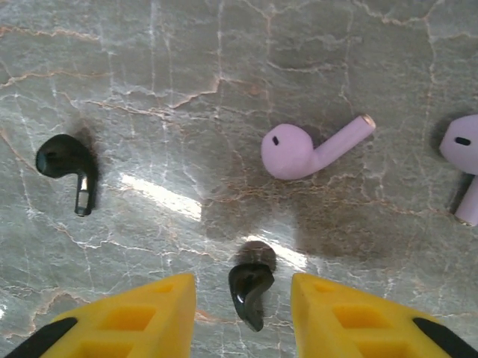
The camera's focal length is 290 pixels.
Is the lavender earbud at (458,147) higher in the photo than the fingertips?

yes

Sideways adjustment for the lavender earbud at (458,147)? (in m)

0.057 metres right

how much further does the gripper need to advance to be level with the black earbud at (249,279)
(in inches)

0.3 inches

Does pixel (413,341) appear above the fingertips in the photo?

no

